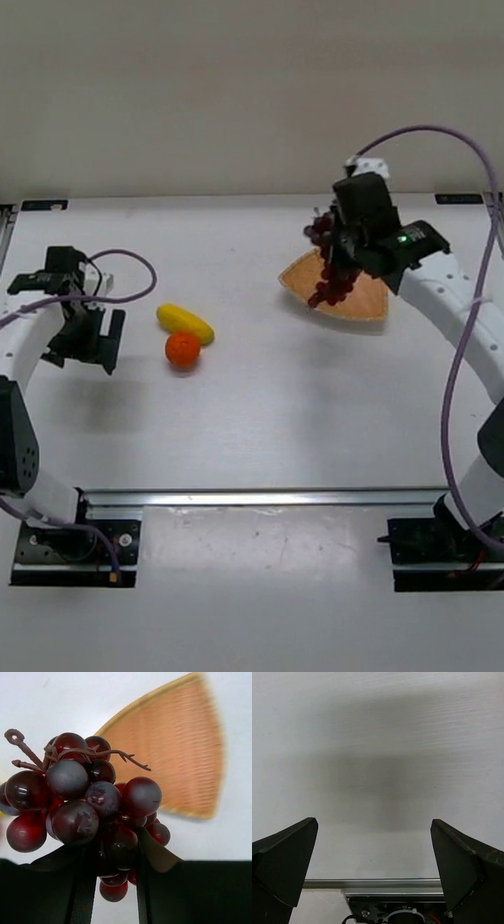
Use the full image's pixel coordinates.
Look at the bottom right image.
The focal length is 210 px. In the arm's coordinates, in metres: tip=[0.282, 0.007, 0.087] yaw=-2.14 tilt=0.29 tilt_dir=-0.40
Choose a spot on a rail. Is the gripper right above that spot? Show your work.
Rail: pixel (374, 883)
Spot straight below the gripper: (379, 774)
Error right in the image ≈ -0.012 m
Error up in the image ≈ -0.204 m
Image right, in the arm's axes = (cos(yaw), sin(yaw)) = (cos(-2.14), sin(-2.14)) = (-0.539, -0.842)
Image up, in the arm's axes = (-sin(yaw), cos(yaw)) = (0.842, -0.539)
Move = error right × image right + error up × image up = -0.012 × (-0.539, -0.842) + (-0.204) × (0.842, -0.539) = (-0.165, 0.120) m
Target = tip + move = (0.282, 0.007) + (-0.165, 0.120) = (0.117, 0.127) m
Distance to move = √((-0.165)² + 0.120²) = 0.204 m
Lined up (within 0.02 m)? 0.204 ≥ 0.02, so no
